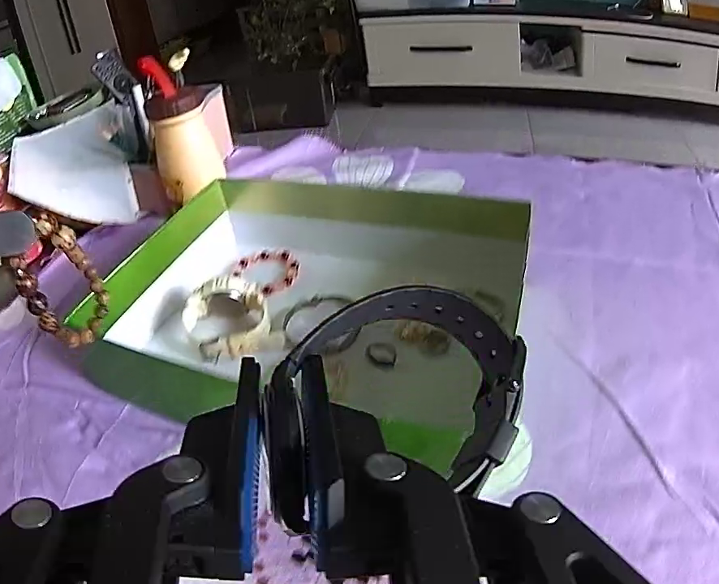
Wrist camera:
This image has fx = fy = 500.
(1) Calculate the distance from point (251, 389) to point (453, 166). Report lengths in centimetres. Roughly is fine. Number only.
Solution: 49
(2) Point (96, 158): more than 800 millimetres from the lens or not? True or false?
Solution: false
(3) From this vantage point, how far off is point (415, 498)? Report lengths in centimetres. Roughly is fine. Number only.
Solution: 8
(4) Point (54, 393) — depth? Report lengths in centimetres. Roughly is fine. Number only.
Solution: 33
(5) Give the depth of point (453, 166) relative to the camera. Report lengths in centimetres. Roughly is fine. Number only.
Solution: 55
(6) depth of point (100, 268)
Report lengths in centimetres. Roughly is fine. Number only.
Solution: 46
